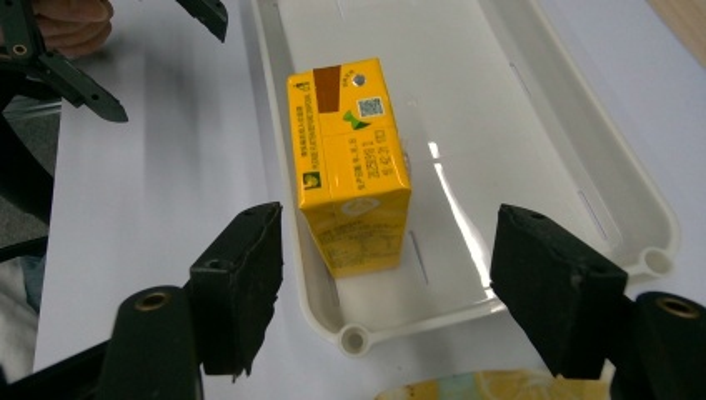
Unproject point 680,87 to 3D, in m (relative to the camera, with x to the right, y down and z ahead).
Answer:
(0.247, -0.085, 0.270)

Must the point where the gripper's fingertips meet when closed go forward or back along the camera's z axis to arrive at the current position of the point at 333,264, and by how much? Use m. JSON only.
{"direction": "forward", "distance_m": 0.078}

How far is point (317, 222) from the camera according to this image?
140 millimetres

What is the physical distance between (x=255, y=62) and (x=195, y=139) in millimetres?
83

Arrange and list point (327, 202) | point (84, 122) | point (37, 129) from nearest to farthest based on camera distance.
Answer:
point (327, 202) < point (84, 122) < point (37, 129)

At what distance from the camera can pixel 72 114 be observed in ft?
0.925

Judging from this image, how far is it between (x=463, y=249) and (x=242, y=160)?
6.44 inches

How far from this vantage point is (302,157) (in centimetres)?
13.5

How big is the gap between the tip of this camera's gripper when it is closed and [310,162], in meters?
0.039

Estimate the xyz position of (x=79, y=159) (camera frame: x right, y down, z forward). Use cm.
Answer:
(-20.1, -3.1, 26.4)

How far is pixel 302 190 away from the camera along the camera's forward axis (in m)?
0.129

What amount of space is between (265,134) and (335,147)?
14.9cm

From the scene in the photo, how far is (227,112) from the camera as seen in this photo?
0.914 feet

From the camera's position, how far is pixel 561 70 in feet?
0.790

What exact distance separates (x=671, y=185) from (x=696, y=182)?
0.016 meters

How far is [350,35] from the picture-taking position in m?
0.305

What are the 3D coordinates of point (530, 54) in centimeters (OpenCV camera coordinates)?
(13.4, -11.1, 27.0)

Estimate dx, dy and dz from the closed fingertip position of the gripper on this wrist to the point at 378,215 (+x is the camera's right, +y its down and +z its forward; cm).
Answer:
(0.2, -0.2, 3.3)

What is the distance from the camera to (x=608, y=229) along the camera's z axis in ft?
0.729

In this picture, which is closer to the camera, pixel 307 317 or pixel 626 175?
pixel 307 317

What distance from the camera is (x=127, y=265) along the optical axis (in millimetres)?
230

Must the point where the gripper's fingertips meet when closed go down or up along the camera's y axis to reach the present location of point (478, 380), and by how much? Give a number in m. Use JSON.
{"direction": "down", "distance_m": 0.070}

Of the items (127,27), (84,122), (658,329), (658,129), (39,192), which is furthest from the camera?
(39,192)

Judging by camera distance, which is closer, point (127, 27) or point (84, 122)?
point (84, 122)

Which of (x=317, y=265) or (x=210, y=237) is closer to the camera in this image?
(x=317, y=265)

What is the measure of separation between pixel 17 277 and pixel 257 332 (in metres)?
0.408

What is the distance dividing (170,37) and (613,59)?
367 millimetres
